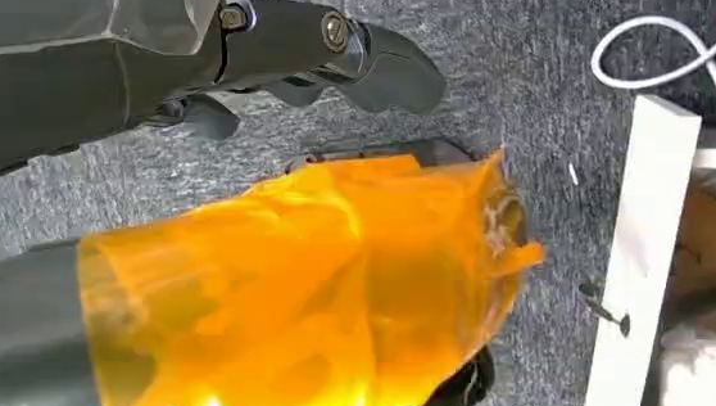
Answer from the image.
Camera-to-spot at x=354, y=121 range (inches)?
23.4
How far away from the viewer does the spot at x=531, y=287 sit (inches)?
23.4
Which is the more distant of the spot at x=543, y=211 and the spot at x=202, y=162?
spot at x=202, y=162
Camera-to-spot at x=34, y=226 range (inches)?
30.0
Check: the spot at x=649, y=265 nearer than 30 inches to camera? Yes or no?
yes
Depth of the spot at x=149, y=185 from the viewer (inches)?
27.1
